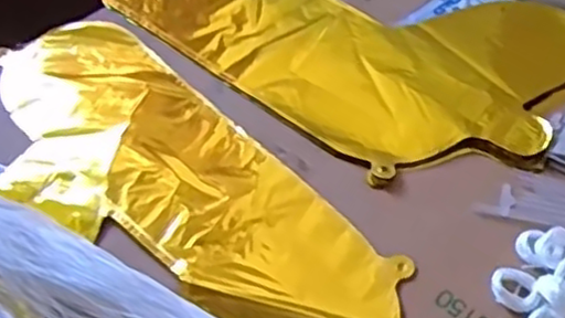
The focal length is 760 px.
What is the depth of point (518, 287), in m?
0.437
